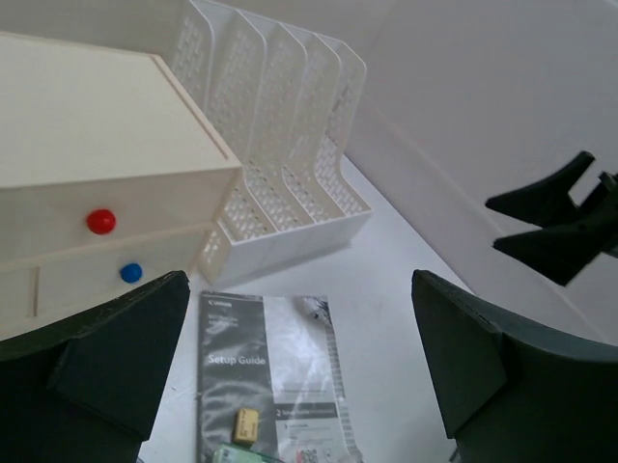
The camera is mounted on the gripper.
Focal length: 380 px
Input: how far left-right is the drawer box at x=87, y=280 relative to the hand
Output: Estimate: 186 millimetres to the left.
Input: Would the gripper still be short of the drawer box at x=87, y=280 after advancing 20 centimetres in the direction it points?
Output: Nope
